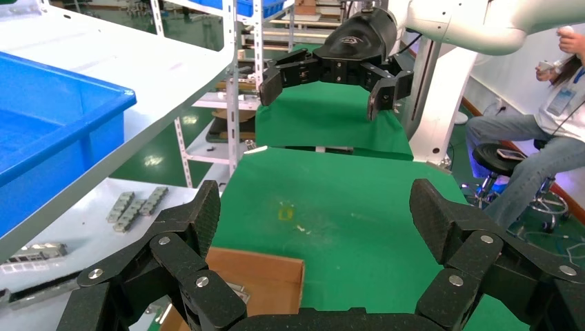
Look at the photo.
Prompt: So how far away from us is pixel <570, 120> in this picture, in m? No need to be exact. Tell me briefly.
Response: Pixel <570, 120> has a depth from the camera of 1.55 m.

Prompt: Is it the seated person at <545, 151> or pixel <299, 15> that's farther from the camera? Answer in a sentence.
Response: Ranking the seated person at <545, 151> and pixel <299, 15> by depth, the farther comes out as pixel <299, 15>.

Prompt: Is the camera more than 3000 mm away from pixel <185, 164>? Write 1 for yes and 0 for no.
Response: 0

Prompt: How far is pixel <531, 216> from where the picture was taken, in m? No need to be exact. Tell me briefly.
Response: Along the camera's viewing axis, pixel <531, 216> is 2.07 m out.

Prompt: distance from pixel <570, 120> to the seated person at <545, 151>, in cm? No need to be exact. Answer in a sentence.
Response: distance from pixel <570, 120> to the seated person at <545, 151> is roughly 21 cm

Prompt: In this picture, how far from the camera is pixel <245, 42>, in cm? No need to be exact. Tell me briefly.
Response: Pixel <245, 42> appears at a camera distance of 232 cm.

